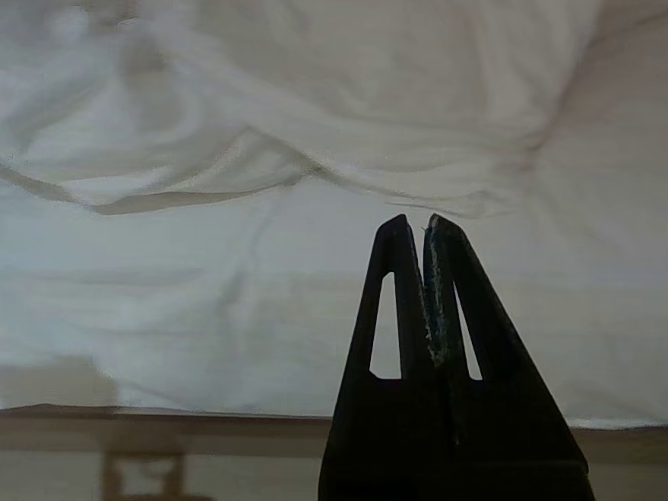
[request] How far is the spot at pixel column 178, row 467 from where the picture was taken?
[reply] Around 875 millimetres.
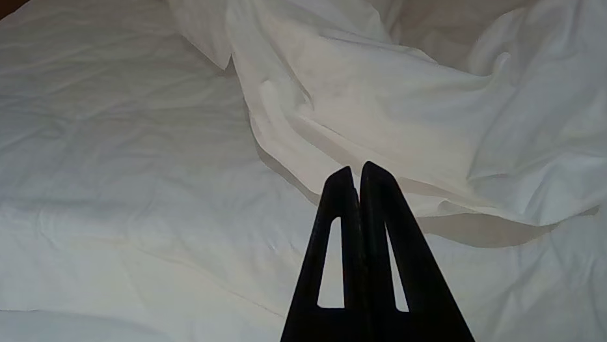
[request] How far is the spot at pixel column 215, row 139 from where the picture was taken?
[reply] Around 516 millimetres.
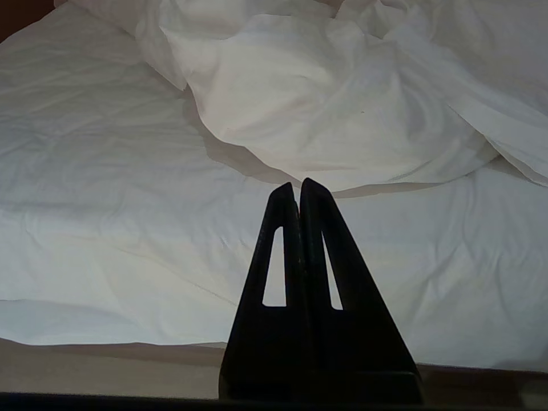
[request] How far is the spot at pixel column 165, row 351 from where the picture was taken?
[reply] Around 873 millimetres.
